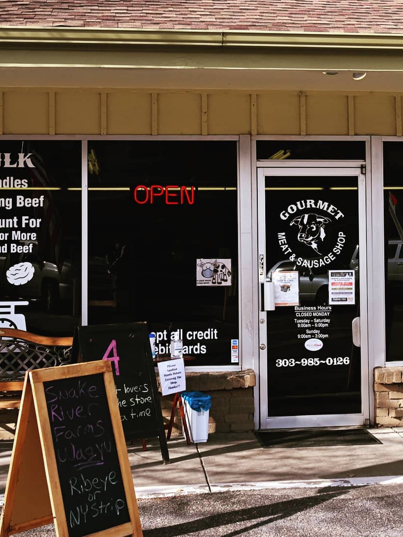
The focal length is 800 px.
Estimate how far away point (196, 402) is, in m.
7.035
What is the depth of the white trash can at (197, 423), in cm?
705.9
